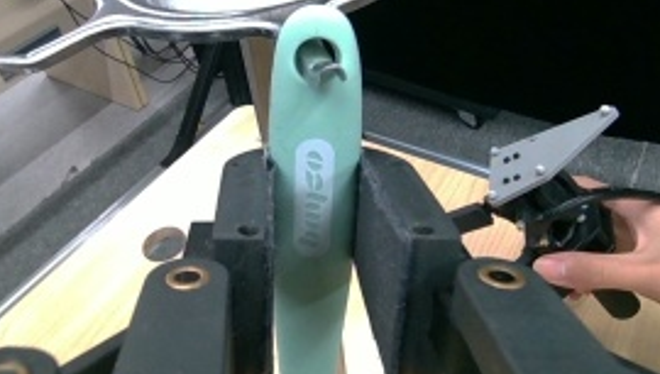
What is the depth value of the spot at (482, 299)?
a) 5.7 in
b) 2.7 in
b) 2.7 in
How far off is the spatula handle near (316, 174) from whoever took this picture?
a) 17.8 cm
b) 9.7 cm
b) 9.7 cm
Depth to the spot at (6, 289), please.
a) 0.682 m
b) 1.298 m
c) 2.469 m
b) 1.298 m
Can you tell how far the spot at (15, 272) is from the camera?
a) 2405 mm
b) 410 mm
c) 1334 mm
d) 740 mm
c) 1334 mm
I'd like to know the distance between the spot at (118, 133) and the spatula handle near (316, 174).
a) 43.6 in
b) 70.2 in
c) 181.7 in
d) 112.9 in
b) 70.2 in
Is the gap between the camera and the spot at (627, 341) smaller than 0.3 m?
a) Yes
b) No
b) No
